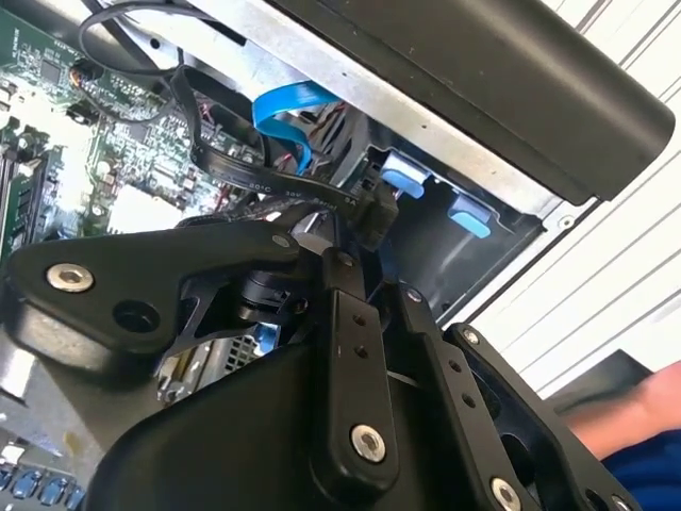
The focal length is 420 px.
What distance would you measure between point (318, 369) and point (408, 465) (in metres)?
0.024

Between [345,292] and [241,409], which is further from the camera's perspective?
[345,292]

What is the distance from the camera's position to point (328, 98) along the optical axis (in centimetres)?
12.9

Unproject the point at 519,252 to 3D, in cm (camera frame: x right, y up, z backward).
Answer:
(6.7, 0.0, -15.5)

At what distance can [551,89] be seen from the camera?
12.1 cm

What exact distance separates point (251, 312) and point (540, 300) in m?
0.339

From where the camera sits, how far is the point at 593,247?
13.51 inches

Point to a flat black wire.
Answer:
(245, 167)

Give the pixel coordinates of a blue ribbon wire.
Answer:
(280, 101)

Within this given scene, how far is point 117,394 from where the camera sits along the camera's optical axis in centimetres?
6.7

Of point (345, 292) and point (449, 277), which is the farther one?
point (449, 277)

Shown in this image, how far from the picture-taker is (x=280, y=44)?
0.115m

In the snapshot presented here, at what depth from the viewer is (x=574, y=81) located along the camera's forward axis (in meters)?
0.121

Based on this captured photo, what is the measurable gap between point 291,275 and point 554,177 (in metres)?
0.090

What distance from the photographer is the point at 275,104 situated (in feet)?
0.438

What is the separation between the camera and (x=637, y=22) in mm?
250

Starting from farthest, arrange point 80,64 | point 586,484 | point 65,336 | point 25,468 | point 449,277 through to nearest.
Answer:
point 25,468, point 80,64, point 449,277, point 586,484, point 65,336

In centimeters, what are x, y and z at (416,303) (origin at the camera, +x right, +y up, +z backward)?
(2.3, -1.5, -12.3)
